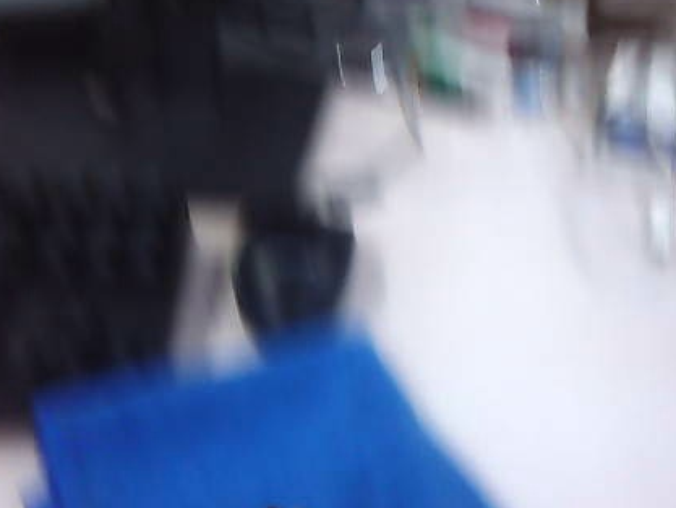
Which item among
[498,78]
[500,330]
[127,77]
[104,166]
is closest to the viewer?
[500,330]

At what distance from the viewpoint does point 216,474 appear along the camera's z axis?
28.2 cm

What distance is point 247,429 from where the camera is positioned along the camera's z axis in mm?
297

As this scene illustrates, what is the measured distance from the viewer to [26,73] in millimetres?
573

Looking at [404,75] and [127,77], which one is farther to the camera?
[404,75]

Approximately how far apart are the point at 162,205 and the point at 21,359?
11.0 centimetres

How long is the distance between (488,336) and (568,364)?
4.0cm

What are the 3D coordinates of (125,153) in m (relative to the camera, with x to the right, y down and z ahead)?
(-0.138, -0.066, 0.483)

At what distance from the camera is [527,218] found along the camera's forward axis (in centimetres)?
46.5

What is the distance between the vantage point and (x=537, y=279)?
0.412 metres

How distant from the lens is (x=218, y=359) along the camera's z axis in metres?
0.350

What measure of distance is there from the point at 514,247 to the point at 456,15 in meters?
0.250

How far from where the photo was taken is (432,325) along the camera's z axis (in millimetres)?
377

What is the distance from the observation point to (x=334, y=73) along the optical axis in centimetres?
61.9

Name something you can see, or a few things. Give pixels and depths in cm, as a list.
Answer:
- rag (266, 476): 28.3 cm

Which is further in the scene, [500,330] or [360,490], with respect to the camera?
[500,330]

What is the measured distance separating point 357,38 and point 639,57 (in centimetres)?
24.7

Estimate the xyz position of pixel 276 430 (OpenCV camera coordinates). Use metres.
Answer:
(-0.024, 0.070, 0.298)
